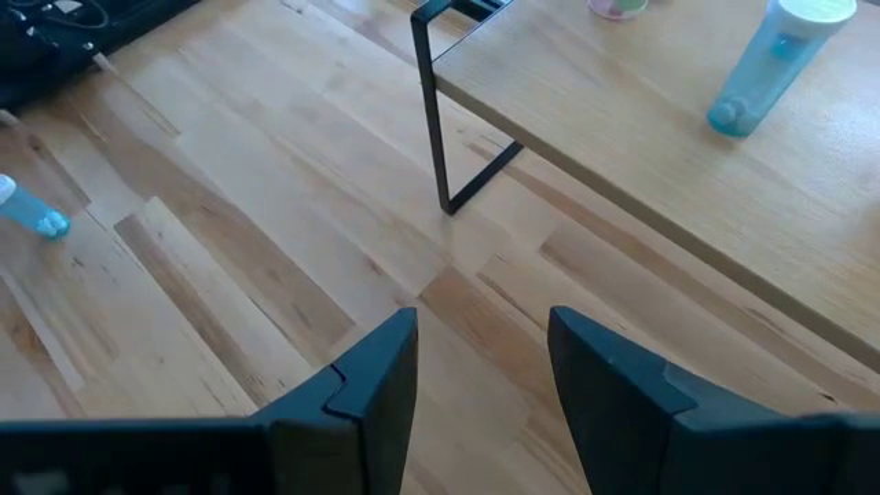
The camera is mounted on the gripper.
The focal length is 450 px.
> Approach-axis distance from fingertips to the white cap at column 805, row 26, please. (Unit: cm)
In the gripper's forward direction, the gap from the tips to the white cap at column 805, row 26 measures 8.3 cm.
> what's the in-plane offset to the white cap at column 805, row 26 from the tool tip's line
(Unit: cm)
To point right at the white cap at column 805, row 26, I need to shift 11.9 cm to the right and 7.4 cm up.
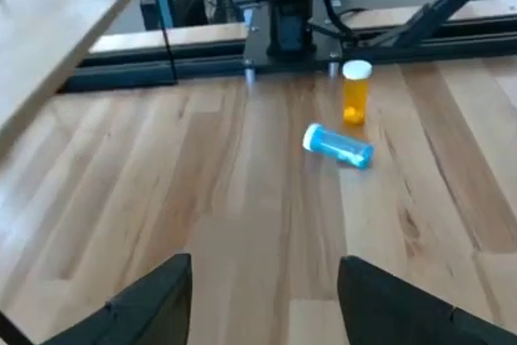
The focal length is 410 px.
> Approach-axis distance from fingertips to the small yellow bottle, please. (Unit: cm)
In the gripper's forward direction, the gap from the tips to the small yellow bottle measures 31.7 cm.
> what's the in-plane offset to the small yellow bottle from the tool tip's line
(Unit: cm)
To point right at the small yellow bottle, I need to shift 10.6 cm to the right and 4.4 cm up.
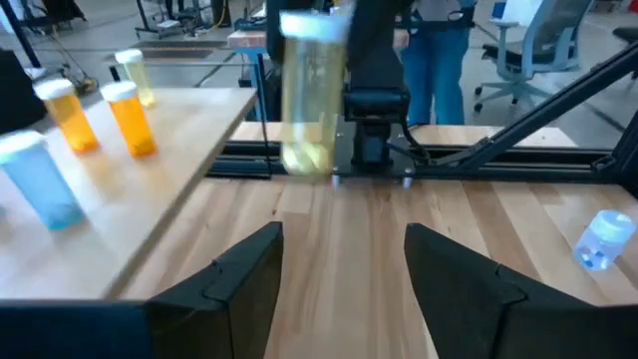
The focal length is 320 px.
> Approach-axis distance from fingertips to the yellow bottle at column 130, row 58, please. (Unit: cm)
In the gripper's forward direction, the gap from the tips to the yellow bottle at column 130, row 58 measures 28.1 cm.
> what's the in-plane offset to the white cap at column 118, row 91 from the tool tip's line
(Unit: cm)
To point right at the white cap at column 118, row 91, I need to shift 17.7 cm to the left and 3.6 cm up.
